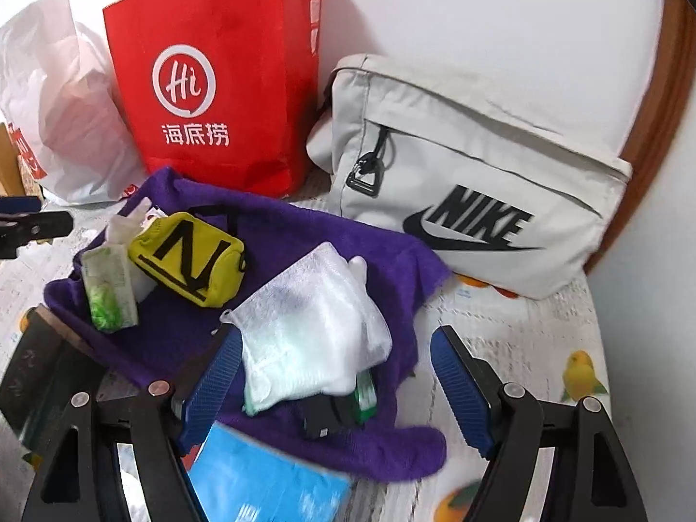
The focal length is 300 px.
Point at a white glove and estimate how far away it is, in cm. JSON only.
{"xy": [316, 332], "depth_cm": 18.1}
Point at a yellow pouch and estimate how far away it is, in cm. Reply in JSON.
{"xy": [188, 257], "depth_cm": 25.0}
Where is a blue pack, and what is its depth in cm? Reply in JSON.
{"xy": [263, 497], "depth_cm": 11.5}
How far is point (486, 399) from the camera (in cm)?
6.7
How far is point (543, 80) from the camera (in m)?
0.27
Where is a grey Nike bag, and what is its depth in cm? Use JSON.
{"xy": [466, 182], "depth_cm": 23.1}
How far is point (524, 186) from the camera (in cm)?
22.2
